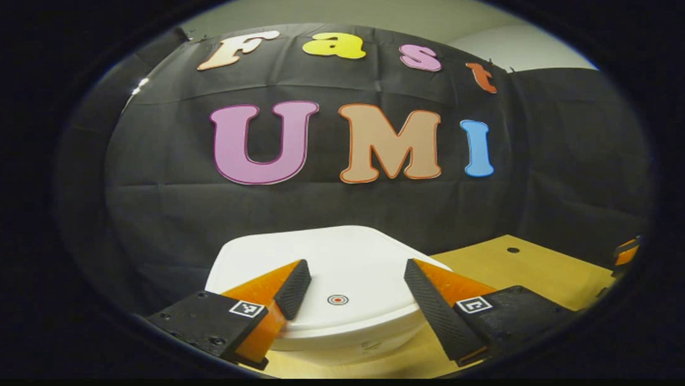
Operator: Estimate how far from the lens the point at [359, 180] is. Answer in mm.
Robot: roughly 573 mm
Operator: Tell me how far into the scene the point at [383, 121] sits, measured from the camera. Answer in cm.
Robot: roughly 55.3 cm
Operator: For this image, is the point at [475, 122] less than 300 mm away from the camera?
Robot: no
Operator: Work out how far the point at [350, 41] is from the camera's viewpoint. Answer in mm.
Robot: roughly 519 mm
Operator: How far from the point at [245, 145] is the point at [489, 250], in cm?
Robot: roughly 96.3 cm
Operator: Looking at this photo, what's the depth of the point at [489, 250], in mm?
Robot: roughly 605 mm
